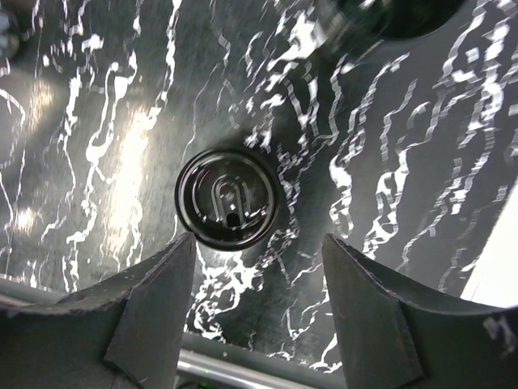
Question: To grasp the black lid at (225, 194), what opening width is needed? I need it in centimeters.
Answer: 8.6 cm

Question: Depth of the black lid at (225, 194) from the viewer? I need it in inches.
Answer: 11.0 in

